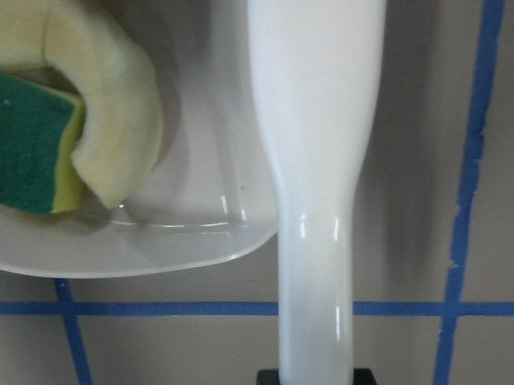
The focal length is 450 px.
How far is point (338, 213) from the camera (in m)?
0.142
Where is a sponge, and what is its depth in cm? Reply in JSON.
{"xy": [23, 124], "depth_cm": 20.1}
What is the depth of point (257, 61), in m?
0.138
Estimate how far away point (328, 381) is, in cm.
14.0
